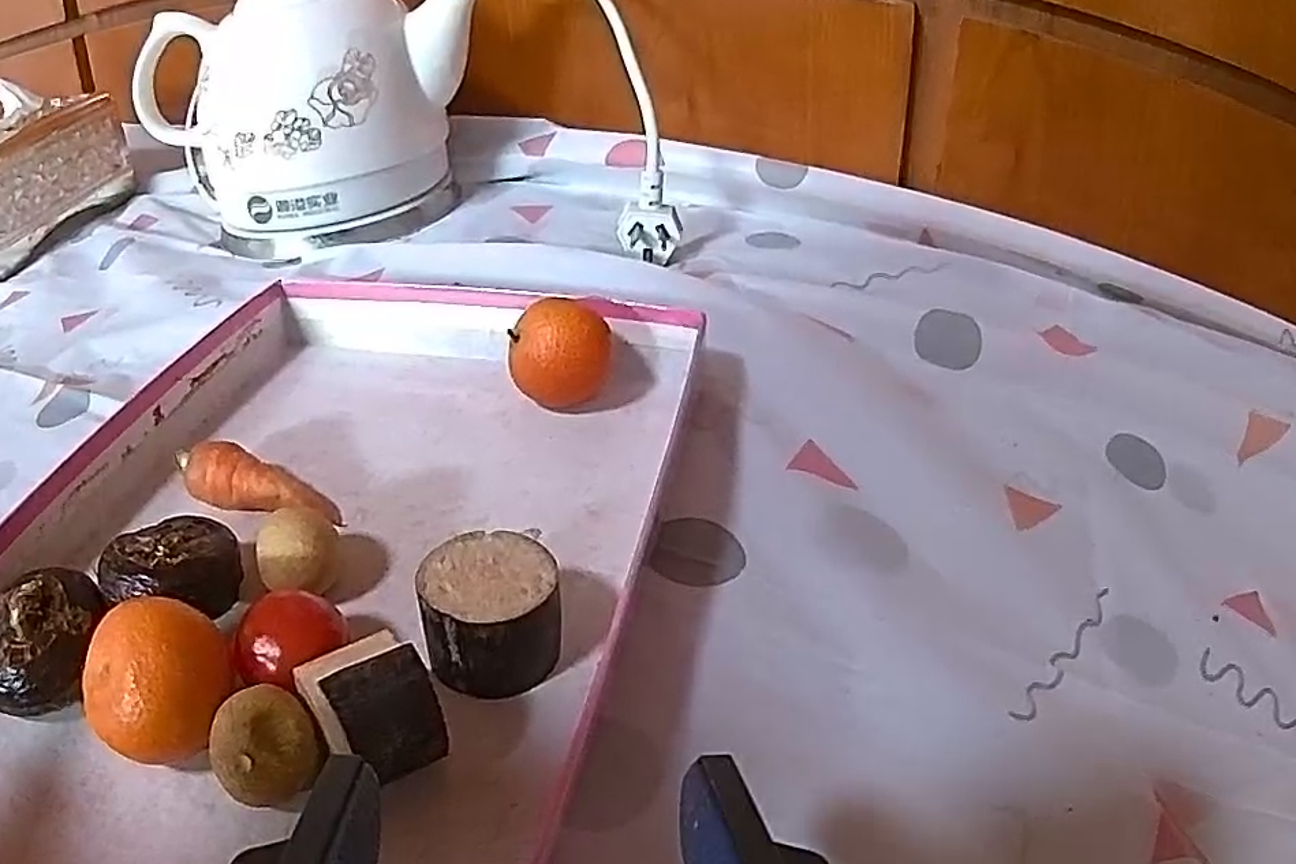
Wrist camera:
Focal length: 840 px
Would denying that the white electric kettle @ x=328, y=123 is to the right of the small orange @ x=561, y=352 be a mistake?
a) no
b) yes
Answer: a
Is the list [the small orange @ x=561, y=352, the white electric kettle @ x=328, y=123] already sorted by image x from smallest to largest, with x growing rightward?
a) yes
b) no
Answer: b
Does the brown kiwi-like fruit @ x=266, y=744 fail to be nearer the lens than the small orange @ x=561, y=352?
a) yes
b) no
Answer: b
